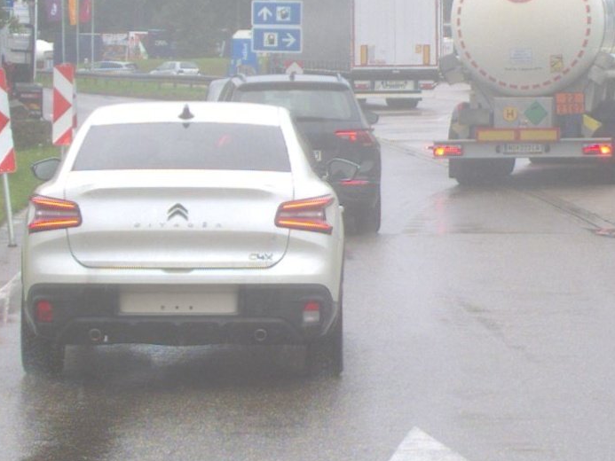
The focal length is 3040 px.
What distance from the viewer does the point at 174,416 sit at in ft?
51.0

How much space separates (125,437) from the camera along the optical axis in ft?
61.4

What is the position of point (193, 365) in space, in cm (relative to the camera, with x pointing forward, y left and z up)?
(1561, 58, -69)

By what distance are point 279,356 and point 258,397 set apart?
0.77 feet

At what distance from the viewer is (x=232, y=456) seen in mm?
15585

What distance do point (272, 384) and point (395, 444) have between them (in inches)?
37.7

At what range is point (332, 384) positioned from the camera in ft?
52.0

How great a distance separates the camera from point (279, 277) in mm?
15611

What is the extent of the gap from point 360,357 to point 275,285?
574 millimetres

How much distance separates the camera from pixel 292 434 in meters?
15.5

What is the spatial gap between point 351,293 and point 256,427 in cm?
87

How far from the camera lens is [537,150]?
133ft

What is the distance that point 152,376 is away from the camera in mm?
15589

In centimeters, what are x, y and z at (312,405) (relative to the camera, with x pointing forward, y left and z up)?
(1559, -3, -89)

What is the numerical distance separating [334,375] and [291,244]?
2.30 ft

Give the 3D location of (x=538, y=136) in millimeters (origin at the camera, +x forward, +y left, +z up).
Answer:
(40452, -3070, 1242)

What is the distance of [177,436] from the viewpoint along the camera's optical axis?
15.5 metres

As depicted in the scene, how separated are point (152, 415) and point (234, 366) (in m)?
0.51
